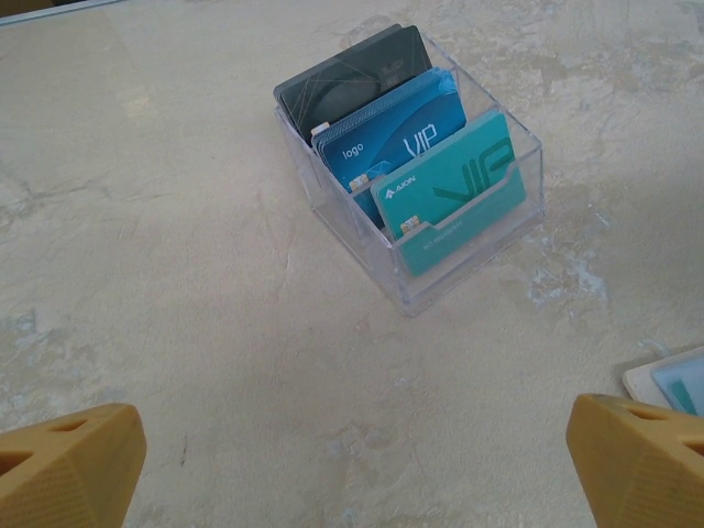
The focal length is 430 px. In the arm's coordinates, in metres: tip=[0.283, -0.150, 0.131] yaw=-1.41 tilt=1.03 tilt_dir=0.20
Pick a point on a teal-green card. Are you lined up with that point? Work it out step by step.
Teal-green card: pixel (433, 186)
Where the gripper would land, going straight down: (368, 477)
Offset right in the picture ≈ 0.037 m
Offset up in the picture ≈ 0.131 m
Picture right, in the arm's axes = (cos(yaw), sin(yaw)) = (cos(-1.41), sin(-1.41)) = (0.160, -0.987)
Picture up, in the arm's axes = (-sin(yaw), cos(yaw)) = (0.987, 0.160)
Move = offset right × picture right + offset up × picture up = 0.037 × (0.160, -0.987) + 0.131 × (0.987, 0.160) = (0.135, -0.016) m
Target = tip + move = (0.283, -0.150) + (0.135, -0.016) = (0.418, -0.166) m
Length of the move = √(0.135² + (-0.016)²) = 0.136 m
Lined up (within 0.02 m)? 0.136 ≥ 0.02, so no
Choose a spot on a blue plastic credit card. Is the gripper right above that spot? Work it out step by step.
Blue plastic credit card: pixel (409, 120)
Where the gripper would land, going straight down: (368, 477)
Offset right in the picture ≈ 0.028 m
Offset up in the picture ≈ 0.164 m
Picture right, in the arm's axes = (cos(yaw), sin(yaw)) = (cos(-1.41), sin(-1.41)) = (0.160, -0.987)
Picture up, in the arm's axes = (-sin(yaw), cos(yaw)) = (0.987, 0.160)
Move = offset right × picture right + offset up × picture up = 0.028 × (0.160, -0.987) + 0.164 × (0.987, 0.160) = (0.166, -0.001) m
Target = tip + move = (0.283, -0.150) + (0.166, -0.001) = (0.449, -0.151) m
Length of the move = √(0.166² + (-0.001)²) = 0.166 m
Lined up (within 0.02 m)? 0.166 ≥ 0.02, so no
